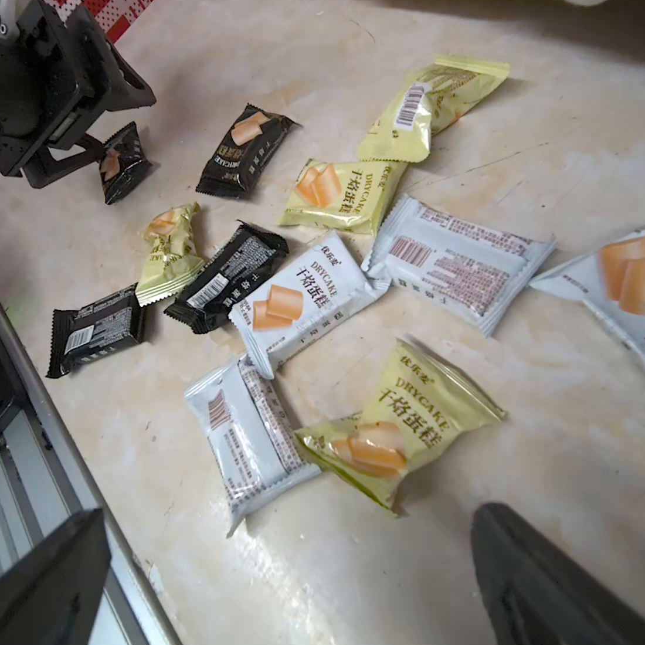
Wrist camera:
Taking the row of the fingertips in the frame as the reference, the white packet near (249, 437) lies above it.
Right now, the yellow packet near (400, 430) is 8.1 centimetres from the gripper tips.
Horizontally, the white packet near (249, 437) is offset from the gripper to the left.
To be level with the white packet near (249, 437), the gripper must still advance 9.0 centimetres.
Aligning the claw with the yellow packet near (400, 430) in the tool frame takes 4.6 centimetres to the right and 2.3 centimetres down.
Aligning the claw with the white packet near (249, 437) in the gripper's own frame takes 1.9 centimetres to the left and 5.3 centimetres down.
